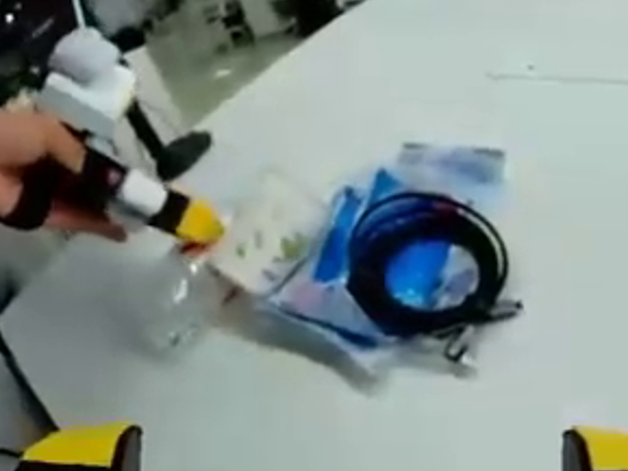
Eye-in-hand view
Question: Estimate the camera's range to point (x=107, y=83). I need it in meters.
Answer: 0.301 m

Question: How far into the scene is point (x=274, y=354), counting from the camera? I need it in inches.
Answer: 12.5 in

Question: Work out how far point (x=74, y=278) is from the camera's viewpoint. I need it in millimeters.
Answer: 511 mm

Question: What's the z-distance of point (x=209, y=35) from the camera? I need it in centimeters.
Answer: 442.8 cm

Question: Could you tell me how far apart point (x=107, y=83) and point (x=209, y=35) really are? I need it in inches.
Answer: 184.2 in

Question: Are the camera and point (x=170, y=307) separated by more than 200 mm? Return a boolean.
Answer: true

